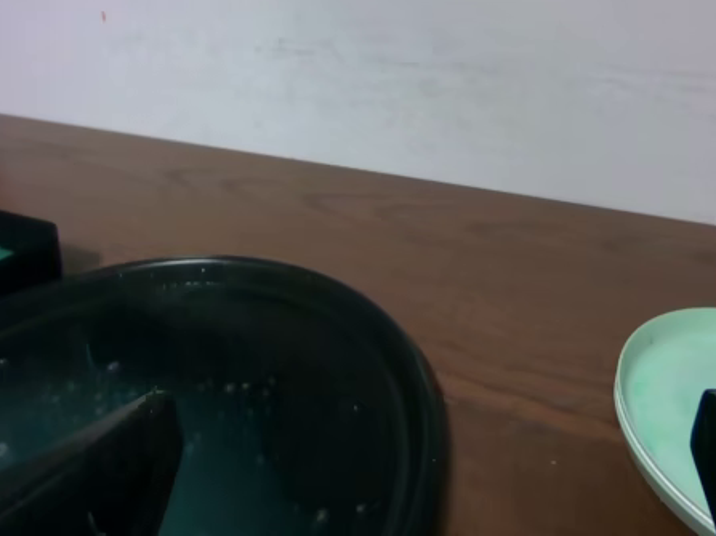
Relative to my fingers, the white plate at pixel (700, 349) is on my right.
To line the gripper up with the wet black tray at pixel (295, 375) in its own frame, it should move 8.8 cm to the left and 14.8 cm down.
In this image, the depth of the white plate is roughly 34.6 cm.
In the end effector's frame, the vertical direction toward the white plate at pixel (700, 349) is down.
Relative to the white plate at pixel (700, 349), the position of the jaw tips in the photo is lower.
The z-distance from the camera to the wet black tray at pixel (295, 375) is 34.1 cm.
